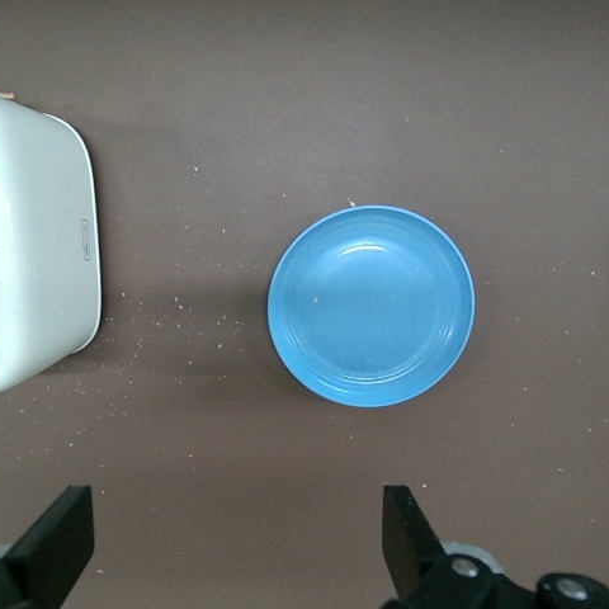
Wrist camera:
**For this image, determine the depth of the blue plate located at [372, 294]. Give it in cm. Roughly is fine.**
49 cm.

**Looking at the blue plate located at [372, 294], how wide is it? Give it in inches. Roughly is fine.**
8 in.

